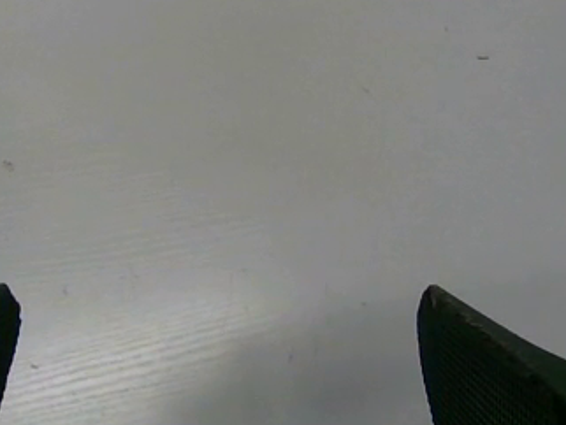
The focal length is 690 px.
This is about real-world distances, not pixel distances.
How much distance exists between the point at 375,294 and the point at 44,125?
215 mm

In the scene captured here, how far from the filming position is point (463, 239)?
400 mm

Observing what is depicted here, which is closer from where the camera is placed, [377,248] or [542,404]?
[542,404]

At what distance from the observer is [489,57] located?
1.395 feet

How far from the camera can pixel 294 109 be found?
1.346 feet

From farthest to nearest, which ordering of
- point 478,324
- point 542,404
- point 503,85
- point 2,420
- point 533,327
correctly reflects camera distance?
point 503,85 → point 533,327 → point 2,420 → point 478,324 → point 542,404

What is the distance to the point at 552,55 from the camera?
428 mm

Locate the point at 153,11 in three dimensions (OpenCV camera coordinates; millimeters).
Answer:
(-79, -123, 419)

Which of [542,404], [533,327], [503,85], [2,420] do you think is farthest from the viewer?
[503,85]

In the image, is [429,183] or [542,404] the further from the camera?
[429,183]

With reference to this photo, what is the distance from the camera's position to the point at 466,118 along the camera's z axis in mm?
416

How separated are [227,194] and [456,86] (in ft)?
0.497

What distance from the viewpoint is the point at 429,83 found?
41.9 centimetres

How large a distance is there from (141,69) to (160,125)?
0.123ft

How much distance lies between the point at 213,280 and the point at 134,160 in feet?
0.274

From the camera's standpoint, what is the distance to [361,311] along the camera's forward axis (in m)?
0.387

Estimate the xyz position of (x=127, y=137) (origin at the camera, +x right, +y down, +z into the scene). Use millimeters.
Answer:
(-91, -44, 400)

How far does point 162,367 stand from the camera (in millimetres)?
374

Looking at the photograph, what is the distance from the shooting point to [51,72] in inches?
15.99

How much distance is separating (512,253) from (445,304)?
28.6 centimetres

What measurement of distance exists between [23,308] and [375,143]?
0.727 ft

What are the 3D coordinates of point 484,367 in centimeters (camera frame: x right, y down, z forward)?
(3.1, 2.4, 10.8)

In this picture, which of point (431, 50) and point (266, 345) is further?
point (431, 50)
